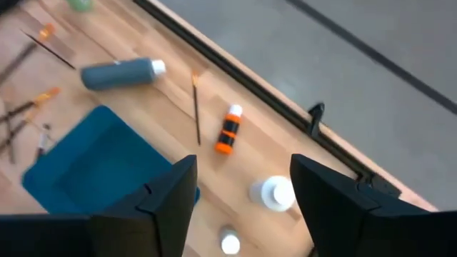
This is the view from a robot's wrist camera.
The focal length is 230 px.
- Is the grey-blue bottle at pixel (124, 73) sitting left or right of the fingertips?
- Left
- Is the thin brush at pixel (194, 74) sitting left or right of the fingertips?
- Left
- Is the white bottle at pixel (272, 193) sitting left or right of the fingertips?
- Right
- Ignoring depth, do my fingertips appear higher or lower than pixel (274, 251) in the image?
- Higher
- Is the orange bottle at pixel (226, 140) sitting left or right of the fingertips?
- Left
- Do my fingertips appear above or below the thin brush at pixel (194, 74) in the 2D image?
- Below
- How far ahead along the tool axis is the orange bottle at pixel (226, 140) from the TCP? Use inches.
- 12 inches
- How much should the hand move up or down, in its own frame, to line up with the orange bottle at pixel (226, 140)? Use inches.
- Down: 5 inches
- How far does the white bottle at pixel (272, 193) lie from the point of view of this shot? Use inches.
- 12 inches
